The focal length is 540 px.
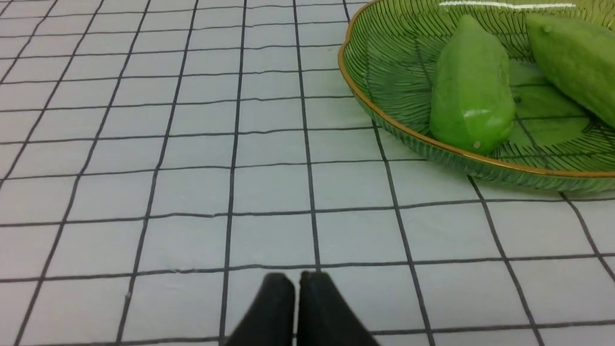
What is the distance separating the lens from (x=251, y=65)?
0.431 metres

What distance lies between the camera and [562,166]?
33.4 centimetres

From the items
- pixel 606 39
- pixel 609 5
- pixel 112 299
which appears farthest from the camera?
pixel 609 5

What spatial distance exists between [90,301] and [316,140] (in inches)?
6.76

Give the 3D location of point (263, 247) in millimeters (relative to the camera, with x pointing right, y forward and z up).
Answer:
(-24, 286, -40)

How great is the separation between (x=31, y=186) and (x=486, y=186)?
0.273 meters

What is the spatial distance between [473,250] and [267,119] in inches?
6.48

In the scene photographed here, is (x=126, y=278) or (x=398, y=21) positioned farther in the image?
(x=398, y=21)

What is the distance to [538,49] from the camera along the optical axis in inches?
15.33

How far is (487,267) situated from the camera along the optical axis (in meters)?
0.278

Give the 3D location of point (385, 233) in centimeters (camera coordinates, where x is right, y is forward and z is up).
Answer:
(4.2, 29.4, -3.3)

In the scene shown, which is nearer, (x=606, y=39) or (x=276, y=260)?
(x=276, y=260)

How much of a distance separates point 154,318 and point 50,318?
49 millimetres

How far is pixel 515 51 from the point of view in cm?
43.4

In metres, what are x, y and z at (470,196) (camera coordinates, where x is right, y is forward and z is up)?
(0.094, 0.317, -0.014)

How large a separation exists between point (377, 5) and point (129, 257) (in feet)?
0.898

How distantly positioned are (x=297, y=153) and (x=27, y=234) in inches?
6.49

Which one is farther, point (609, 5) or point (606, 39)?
point (609, 5)

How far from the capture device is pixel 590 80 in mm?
352

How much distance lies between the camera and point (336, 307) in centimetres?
9.8

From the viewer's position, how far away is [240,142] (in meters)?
0.354

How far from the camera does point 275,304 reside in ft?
0.322

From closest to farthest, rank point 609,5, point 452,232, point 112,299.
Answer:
point 112,299 < point 452,232 < point 609,5
